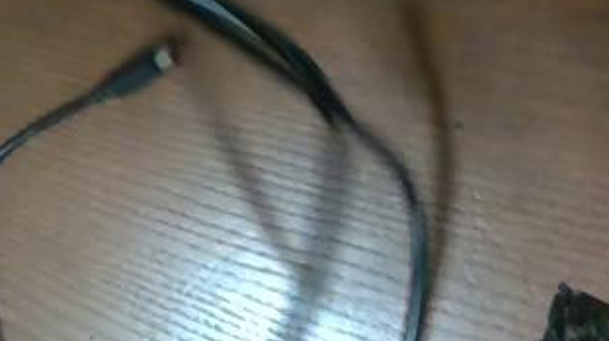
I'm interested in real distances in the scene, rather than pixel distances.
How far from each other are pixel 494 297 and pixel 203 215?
9.3 cm

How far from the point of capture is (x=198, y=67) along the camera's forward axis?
0.209 m

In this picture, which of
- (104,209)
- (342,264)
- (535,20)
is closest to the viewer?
(535,20)

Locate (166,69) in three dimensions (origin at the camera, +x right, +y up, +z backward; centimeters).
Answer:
(-4.8, 3.5, -21.2)

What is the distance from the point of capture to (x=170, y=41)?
0.690 feet

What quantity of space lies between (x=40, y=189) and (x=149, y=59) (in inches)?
2.70

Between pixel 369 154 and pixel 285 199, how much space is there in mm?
31

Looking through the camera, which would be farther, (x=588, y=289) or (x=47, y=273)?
(x=47, y=273)

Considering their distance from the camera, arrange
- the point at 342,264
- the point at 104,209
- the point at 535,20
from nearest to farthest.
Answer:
the point at 535,20 < the point at 342,264 < the point at 104,209

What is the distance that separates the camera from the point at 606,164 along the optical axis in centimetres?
18.2

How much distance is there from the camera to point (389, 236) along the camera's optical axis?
19.9 centimetres

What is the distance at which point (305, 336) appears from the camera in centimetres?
21.0

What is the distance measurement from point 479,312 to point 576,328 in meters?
0.103

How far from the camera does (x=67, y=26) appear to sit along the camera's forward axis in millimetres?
220

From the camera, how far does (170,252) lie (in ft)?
0.719

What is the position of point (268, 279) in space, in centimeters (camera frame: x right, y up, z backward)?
(-1.3, -3.6, -21.1)

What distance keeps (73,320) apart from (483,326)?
0.144m

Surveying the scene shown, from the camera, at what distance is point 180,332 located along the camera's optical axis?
22.2 cm

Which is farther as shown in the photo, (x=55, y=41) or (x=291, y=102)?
(x=55, y=41)

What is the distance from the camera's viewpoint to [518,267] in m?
0.191

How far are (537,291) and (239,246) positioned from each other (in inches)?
3.53

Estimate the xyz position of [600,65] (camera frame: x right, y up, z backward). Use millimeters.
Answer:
(77, 28, -180)
